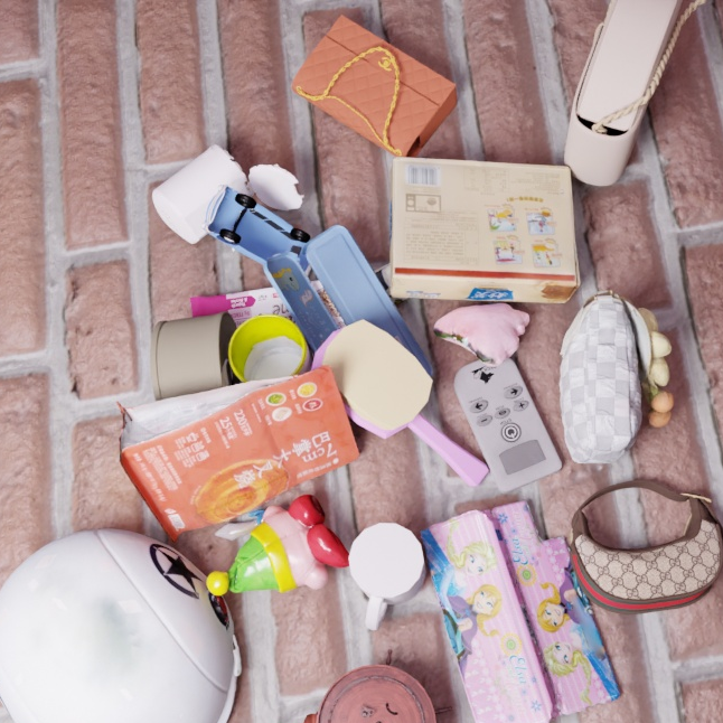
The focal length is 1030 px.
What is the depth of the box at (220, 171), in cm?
118.5
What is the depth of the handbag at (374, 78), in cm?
124.0
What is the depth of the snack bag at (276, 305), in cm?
118.1
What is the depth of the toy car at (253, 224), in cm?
115.7
